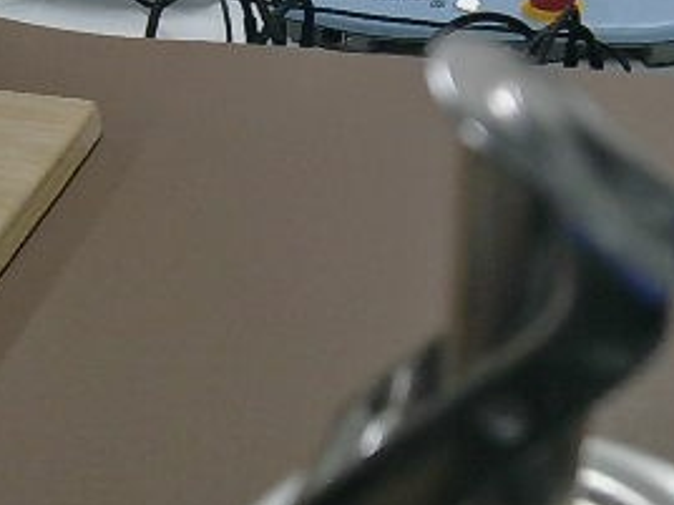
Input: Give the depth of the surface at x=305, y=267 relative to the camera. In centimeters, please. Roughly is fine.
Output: 41 cm
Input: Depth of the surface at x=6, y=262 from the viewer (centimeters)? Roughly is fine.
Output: 42 cm
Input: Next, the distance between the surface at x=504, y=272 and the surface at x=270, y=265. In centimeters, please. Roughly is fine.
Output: 26 cm
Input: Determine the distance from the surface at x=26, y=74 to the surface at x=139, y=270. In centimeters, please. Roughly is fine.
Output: 15 cm
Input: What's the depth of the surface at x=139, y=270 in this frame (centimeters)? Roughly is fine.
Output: 41 cm
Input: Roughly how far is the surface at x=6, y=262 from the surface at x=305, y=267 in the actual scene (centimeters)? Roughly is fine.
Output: 11 cm
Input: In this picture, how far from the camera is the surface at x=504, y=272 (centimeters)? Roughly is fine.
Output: 16 cm
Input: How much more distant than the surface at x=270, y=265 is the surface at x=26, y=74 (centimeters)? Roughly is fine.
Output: 10 cm
